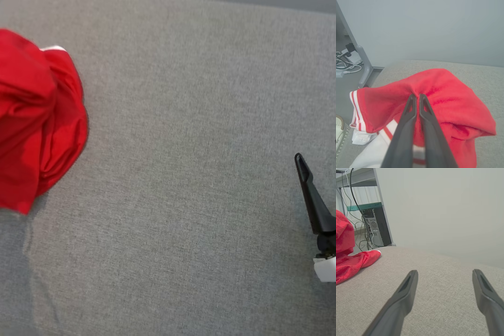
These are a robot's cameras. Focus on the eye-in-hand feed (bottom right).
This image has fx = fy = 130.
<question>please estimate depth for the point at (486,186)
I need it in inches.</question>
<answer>Approximately 18.5 inches.</answer>
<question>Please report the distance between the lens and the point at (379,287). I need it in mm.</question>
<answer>Approximately 282 millimetres.</answer>
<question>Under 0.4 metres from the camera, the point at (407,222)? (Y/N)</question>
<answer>N.</answer>
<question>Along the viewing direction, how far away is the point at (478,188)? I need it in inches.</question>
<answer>Approximately 19.5 inches.</answer>
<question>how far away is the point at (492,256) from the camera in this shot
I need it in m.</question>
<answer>Approximately 0.547 metres.</answer>
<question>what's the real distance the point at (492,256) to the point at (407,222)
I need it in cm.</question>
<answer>Approximately 53.0 centimetres.</answer>
